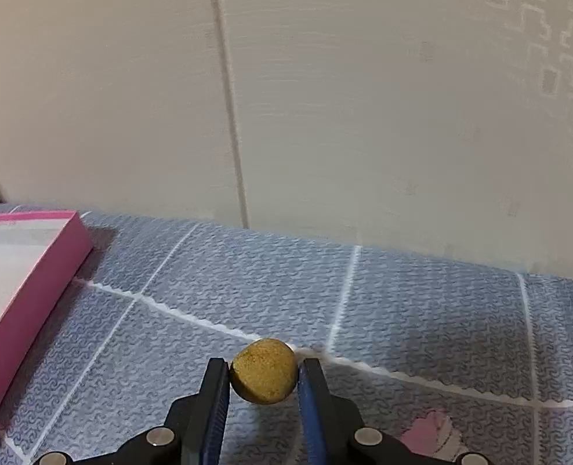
Input: For this image, determine the depth of point (460, 196).
Output: 18.7 cm
Input: depth of point (22, 460)
Output: 10.6 cm
Input: What's the depth of point (231, 327) in this frame?
Output: 17.1 cm
